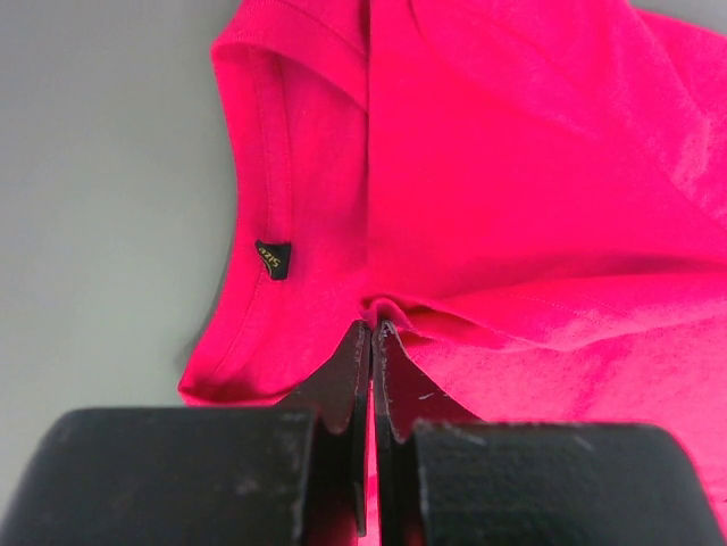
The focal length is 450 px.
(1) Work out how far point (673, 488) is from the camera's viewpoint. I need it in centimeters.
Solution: About 3.0 centimeters.
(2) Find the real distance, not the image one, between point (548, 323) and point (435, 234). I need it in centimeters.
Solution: About 5.8 centimeters.
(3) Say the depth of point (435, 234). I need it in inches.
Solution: About 7.2 inches.
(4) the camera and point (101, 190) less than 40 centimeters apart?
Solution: Yes.
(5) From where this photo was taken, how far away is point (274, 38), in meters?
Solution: About 0.149 meters.
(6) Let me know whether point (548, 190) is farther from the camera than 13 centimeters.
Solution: Yes.
